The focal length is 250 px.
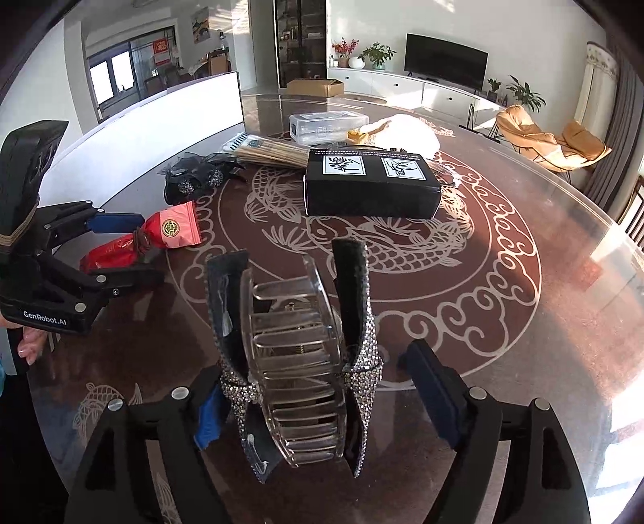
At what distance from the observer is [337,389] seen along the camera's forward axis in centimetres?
7.2

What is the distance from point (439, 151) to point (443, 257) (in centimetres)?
20.7

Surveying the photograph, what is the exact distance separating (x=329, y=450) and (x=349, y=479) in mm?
30

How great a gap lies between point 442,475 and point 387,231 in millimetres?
160

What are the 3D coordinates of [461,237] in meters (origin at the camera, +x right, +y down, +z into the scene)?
(0.106, -0.031, 0.175)

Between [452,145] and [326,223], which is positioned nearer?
[326,223]

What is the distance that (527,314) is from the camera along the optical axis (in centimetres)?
13.1

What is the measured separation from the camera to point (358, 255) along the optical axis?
0.068 m

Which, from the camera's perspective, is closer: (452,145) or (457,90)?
(452,145)

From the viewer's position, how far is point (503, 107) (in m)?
1.514

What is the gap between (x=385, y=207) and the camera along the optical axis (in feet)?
0.582

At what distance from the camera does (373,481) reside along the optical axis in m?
0.082

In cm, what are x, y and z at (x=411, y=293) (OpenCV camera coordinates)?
(5.1, 1.0, 14.4)

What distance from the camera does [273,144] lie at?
22.8cm

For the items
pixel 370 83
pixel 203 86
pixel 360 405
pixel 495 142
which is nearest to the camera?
pixel 360 405

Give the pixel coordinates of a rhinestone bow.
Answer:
[298,363]

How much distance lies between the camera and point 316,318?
0.073m

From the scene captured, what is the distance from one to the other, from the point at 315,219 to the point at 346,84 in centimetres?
297.8
